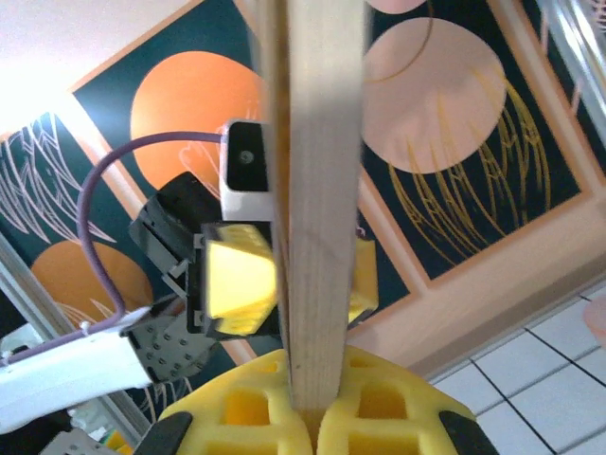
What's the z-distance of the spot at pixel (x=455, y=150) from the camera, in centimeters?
approx. 64.4 centimeters
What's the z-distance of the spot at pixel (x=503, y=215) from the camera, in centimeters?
approx. 66.3 centimeters
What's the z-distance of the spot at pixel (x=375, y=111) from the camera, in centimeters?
approx. 63.2 centimeters
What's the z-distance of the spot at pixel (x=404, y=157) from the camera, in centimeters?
approx. 64.6 centimeters
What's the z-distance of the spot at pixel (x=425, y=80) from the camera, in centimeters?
approx. 62.3 centimeters
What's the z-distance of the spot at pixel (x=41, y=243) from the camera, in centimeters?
approx. 66.2 centimeters
